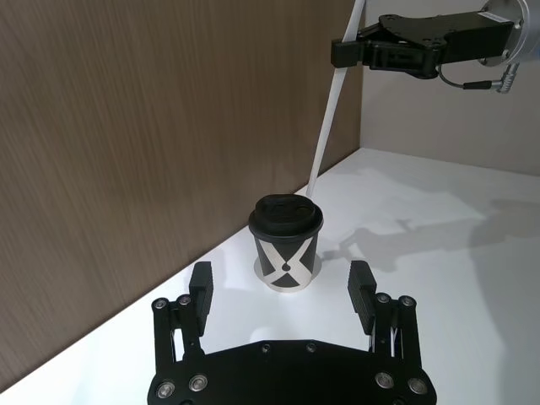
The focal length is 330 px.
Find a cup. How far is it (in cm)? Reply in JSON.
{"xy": [287, 245], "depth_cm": 37.3}
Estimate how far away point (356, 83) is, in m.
0.78
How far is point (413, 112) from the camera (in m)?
0.77
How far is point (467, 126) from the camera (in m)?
0.72
